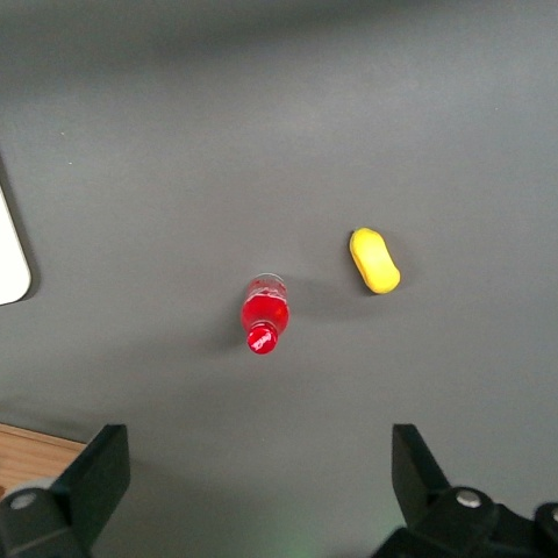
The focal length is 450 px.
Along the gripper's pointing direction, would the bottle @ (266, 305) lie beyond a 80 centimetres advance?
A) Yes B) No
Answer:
B
